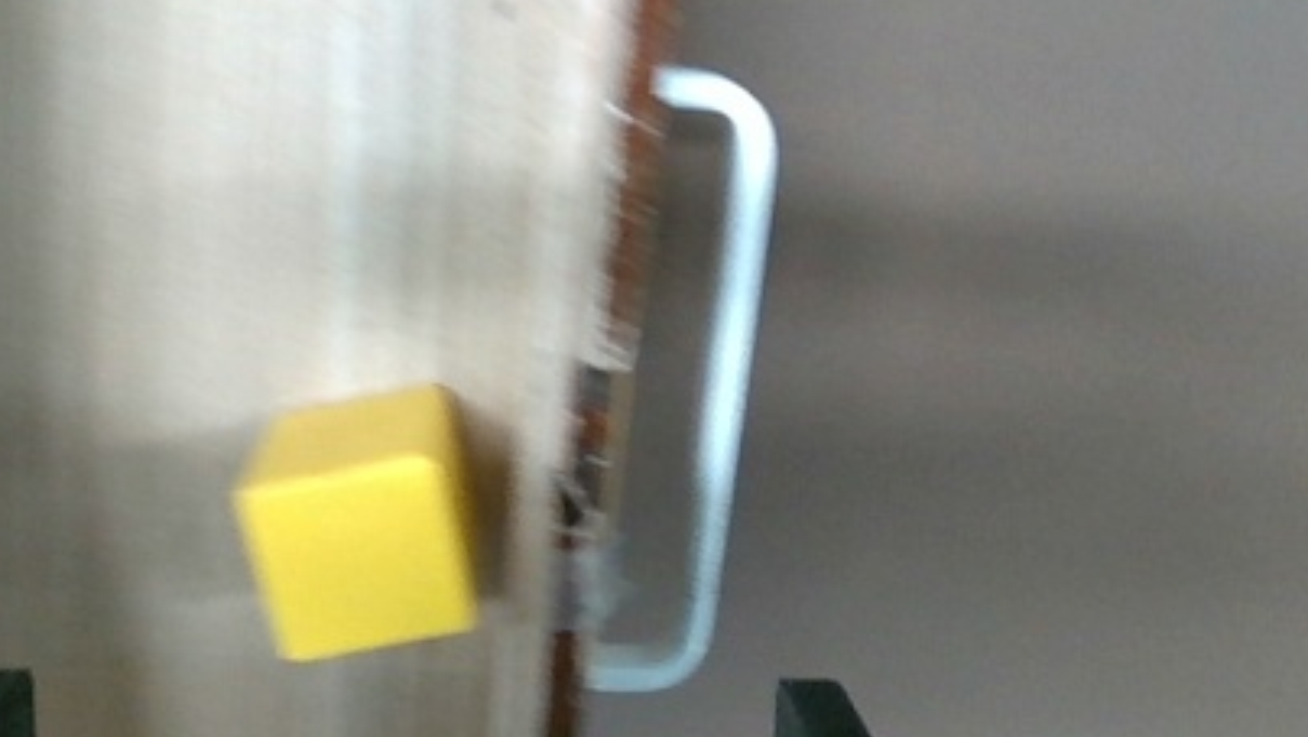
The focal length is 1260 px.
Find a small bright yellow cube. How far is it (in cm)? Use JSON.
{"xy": [368, 521], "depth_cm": 30.8}
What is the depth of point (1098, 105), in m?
0.44
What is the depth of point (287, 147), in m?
0.33
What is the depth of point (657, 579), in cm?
49.0
